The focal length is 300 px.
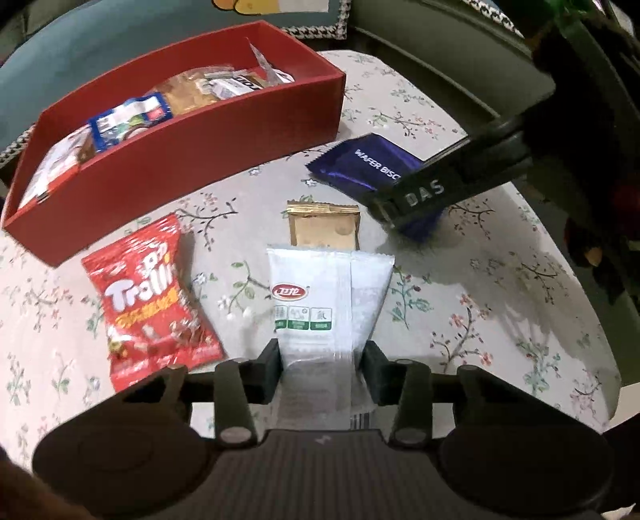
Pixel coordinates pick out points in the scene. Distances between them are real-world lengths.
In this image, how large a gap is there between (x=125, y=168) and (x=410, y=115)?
279 millimetres

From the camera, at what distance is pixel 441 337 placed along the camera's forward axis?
0.185 meters

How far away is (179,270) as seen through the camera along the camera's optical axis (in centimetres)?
17.6

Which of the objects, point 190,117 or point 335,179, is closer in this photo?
point 190,117

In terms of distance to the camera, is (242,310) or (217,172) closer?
(242,310)

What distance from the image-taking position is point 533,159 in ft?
0.265

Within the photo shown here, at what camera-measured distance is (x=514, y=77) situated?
10.26 inches

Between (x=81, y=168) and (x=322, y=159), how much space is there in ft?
0.589

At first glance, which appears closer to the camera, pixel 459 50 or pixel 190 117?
pixel 190 117

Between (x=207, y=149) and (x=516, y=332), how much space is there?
265 millimetres

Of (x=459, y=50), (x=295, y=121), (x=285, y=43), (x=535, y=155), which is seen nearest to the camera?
(x=535, y=155)

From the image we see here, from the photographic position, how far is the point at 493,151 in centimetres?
8.8

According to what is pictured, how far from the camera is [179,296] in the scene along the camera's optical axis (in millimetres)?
165

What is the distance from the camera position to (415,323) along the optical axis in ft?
0.615

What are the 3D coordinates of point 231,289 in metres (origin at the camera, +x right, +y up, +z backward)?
(-0.060, -0.008, -0.188)

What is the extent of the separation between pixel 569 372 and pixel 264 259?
0.264 meters

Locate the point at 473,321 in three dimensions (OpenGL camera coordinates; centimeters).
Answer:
(10.7, -3.1, -19.1)

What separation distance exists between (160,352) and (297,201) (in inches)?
5.27

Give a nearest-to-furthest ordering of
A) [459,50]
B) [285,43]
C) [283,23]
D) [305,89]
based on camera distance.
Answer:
[305,89] → [285,43] → [459,50] → [283,23]

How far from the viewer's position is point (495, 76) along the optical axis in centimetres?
28.4

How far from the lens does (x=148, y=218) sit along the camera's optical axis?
0.669ft

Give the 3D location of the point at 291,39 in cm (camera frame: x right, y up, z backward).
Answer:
(-3.0, 22.8, -21.6)

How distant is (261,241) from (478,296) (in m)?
0.162
